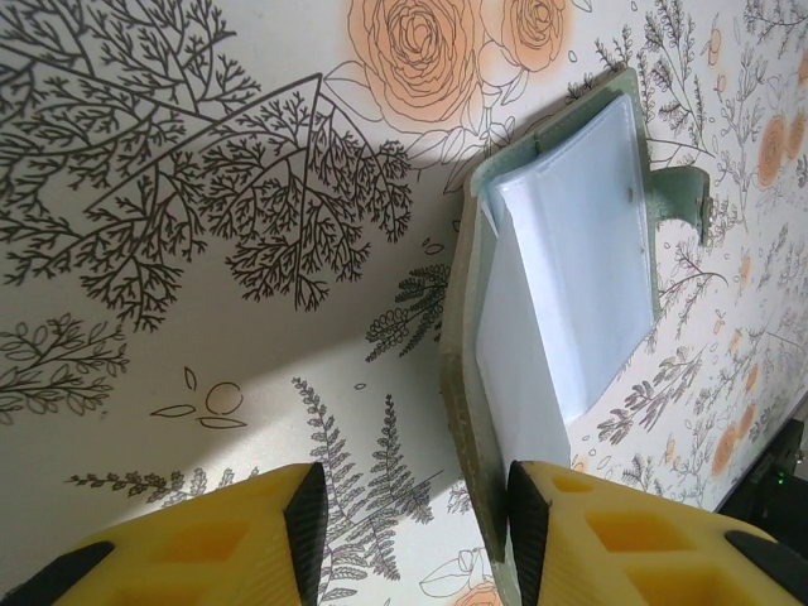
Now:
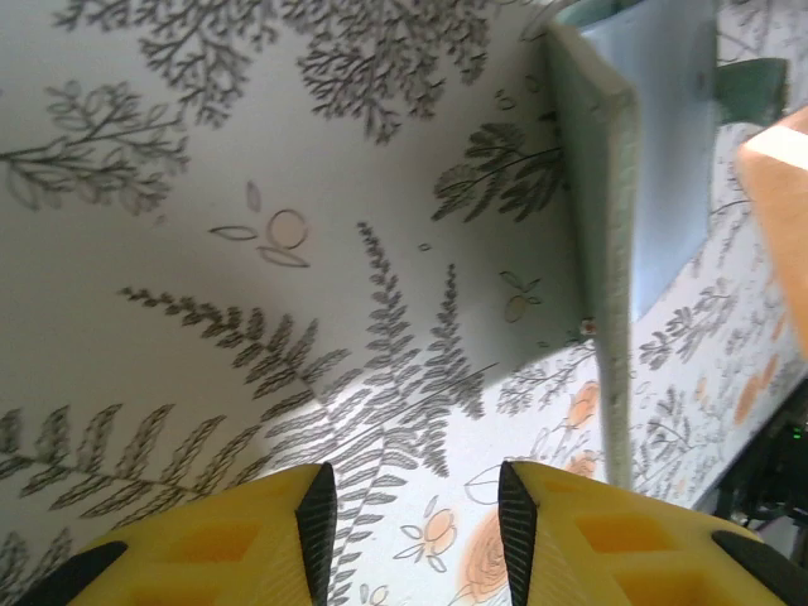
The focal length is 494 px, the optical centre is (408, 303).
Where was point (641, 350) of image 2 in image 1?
[599, 429]
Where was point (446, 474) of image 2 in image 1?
[398, 577]
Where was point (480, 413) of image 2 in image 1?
[429, 517]
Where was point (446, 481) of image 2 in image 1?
[399, 583]
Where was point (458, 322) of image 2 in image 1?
[400, 443]
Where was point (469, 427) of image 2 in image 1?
[418, 531]
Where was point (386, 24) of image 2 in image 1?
[309, 212]
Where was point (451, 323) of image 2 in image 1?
[392, 445]
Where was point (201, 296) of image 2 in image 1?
[144, 469]
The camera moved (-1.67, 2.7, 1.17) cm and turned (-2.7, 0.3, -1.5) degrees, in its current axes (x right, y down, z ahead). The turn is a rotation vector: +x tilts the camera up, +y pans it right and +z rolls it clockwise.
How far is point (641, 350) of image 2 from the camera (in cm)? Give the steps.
Match in image 1: (599, 429)
Lens distortion: small
Corrected for the turn = (599, 429) rotated by (2.7, -0.3, 1.5) degrees = (591, 409)
Shift in y = 409 - 350 = 59 px
Pixels from centre = 409 - 303 = 106 px
Depth = (focal length * move down - pixels from centre * move ahead) / shift = (494 * 2.7 - 106 * 1.17) / 59 = (1333.8 - 124.02) / 59 = 1209.78 / 59 = 20.5 cm
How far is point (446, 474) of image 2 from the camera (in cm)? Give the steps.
Match in image 1: (398, 577)
Lens distortion: small
Corrected for the turn = (398, 577) rotated by (2.7, -0.3, 1.5) degrees = (389, 547)
Shift in y = 547 - 474 = 73 px
Pixels from centre = 547 - 303 = 244 px
Depth = (focal length * move down - pixels from centre * move ahead) / shift = (494 * 2.7 - 244 * 1.17) / 73 = (1333.8 - 285.48) / 73 = 1048.32 / 73 = 14.4 cm
